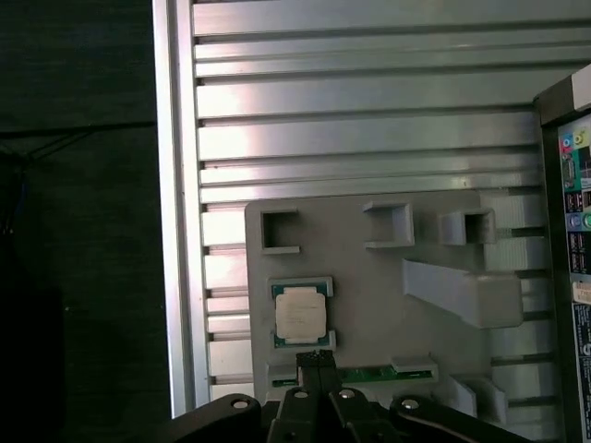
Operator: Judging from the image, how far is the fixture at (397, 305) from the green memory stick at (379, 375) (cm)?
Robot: Approximately 6.3 centimetres.
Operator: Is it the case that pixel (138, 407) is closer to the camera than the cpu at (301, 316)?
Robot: no
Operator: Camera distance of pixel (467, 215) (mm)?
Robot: Roughly 308 millimetres from the viewpoint.
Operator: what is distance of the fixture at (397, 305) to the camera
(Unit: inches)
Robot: 13.2 inches or so.
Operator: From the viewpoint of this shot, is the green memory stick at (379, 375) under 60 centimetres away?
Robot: yes
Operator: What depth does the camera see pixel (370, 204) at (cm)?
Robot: I'd say 30.3 centimetres.
